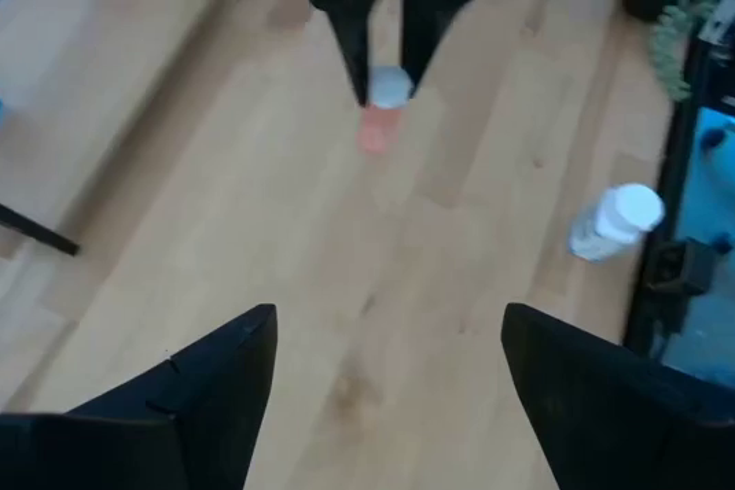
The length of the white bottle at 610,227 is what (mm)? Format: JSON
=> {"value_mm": 88}
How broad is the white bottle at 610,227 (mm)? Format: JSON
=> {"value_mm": 46}
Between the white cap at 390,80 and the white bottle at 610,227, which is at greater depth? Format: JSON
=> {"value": "white bottle"}
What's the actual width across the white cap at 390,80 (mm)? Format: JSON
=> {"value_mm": 24}
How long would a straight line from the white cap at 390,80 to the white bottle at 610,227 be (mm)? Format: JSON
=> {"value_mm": 256}
